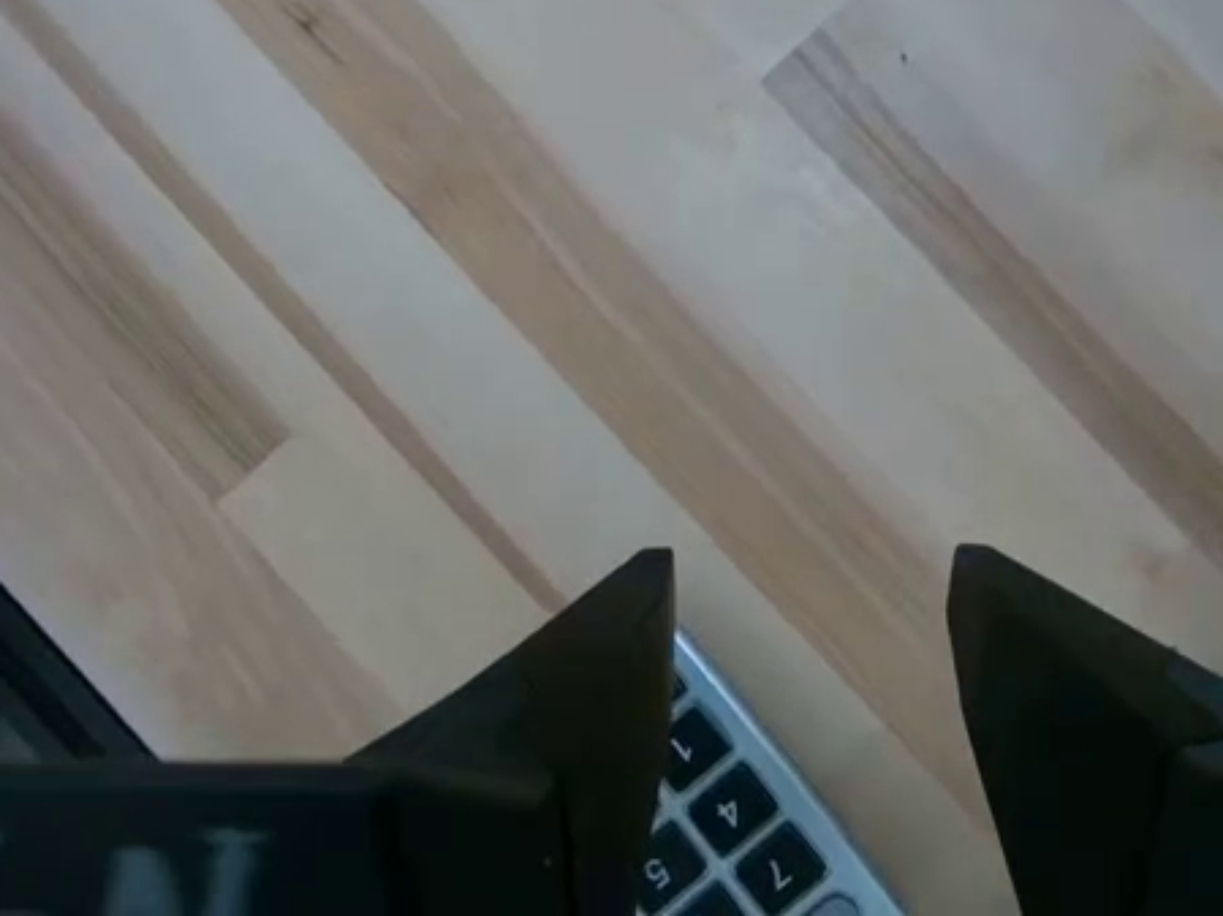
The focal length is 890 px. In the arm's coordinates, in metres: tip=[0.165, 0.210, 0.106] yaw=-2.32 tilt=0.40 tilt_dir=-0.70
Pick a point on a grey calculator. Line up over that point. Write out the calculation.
Grey calculator: at (727, 808)
Where the gripper would land: (770, 520)
Error right in the picture ≈ -0.011 m
Error up in the picture ≈ -0.066 m
Picture right, in the arm's axes = (cos(yaw), sin(yaw)) = (cos(-2.32), sin(-2.32)) = (-0.681, -0.732)
Picture up, in the arm's axes = (-sin(yaw), cos(yaw)) = (0.732, -0.681)
Move = error right × picture right + error up × picture up = -0.011 × (-0.681, -0.732) + (-0.066) × (0.732, -0.681) = (-0.041, 0.053) m
Target = tip + move = (0.165, 0.210) + (-0.041, 0.053) = (0.124, 0.263) m
Length of the move = √((-0.041)² + 0.053²) = 0.067 m
Lined up to begin with (within 0.02 m)? 0.067 ≥ 0.02, so no
